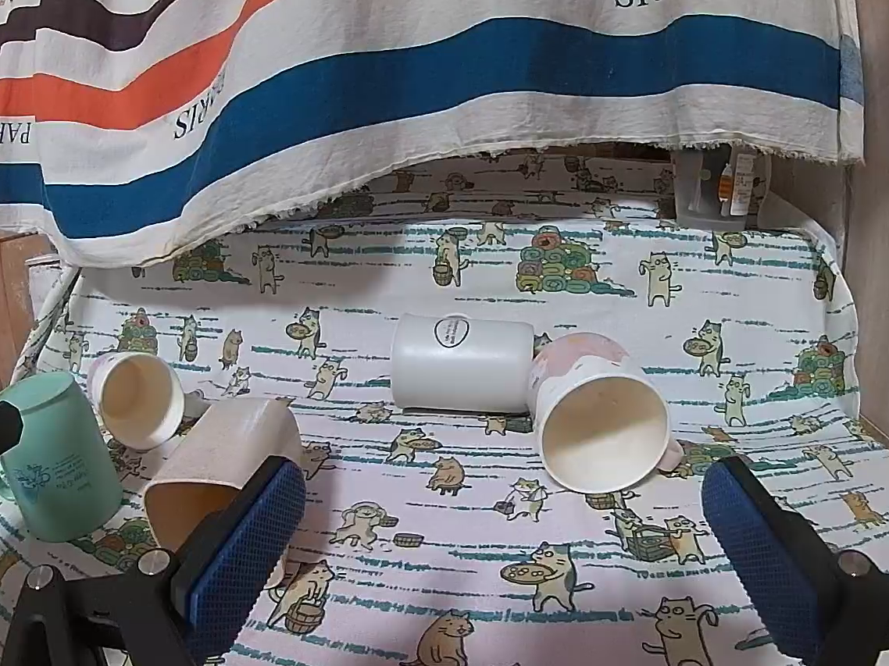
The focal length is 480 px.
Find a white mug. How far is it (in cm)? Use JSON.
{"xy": [602, 422], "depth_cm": 31.9}
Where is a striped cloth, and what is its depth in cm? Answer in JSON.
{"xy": [246, 10], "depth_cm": 32.9}
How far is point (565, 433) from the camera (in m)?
0.308
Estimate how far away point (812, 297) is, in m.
0.426
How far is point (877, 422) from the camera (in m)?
0.336
